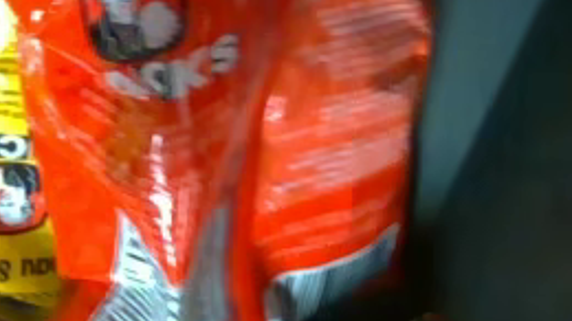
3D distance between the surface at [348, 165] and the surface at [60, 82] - 6 cm.
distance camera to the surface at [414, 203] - 20 cm.
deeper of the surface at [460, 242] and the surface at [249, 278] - The surface at [460, 242].
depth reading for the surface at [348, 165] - 15 cm.
